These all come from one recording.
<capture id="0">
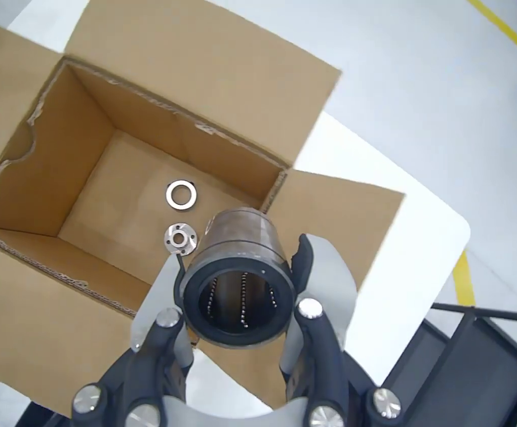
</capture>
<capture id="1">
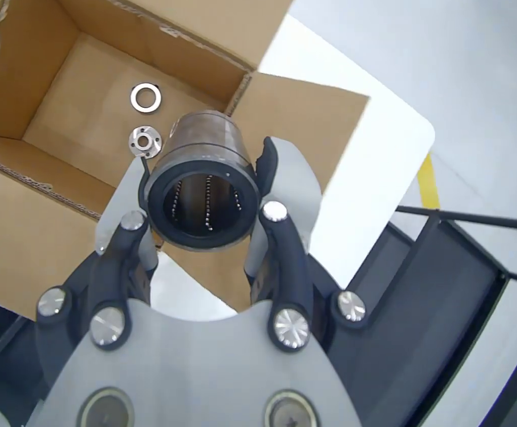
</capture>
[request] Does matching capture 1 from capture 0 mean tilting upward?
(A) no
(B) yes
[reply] A
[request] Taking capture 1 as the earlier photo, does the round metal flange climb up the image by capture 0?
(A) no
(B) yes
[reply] A
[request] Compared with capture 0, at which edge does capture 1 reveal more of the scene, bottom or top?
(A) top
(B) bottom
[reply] B
